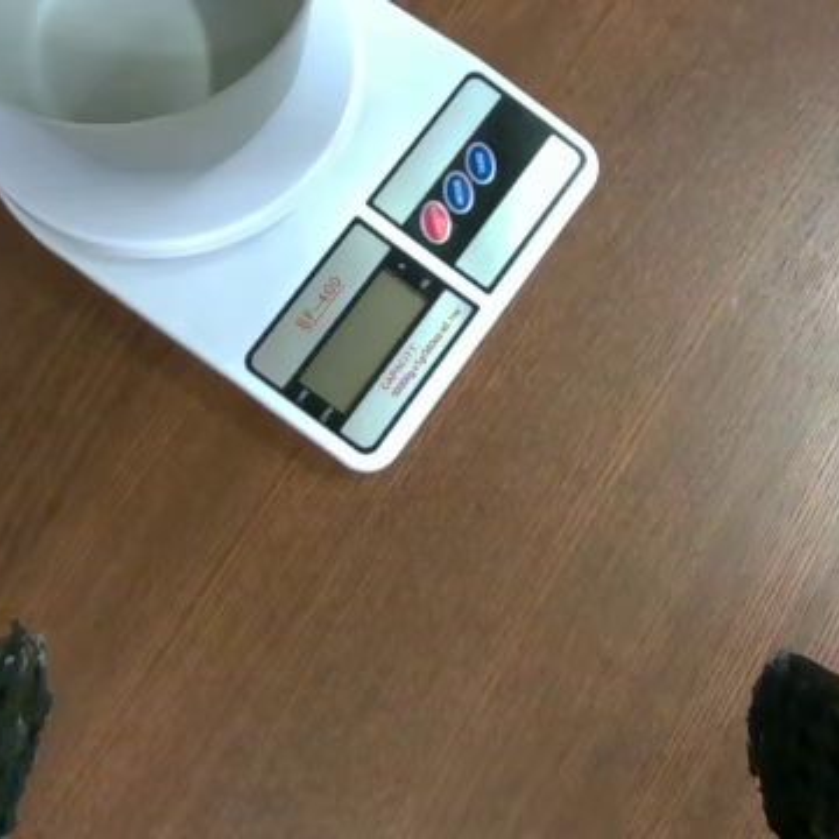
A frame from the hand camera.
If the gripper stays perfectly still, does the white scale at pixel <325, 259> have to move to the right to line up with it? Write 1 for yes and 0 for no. 1
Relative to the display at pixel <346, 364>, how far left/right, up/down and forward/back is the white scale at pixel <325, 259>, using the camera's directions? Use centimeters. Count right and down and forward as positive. [-0.8, -3.8, +0.4]
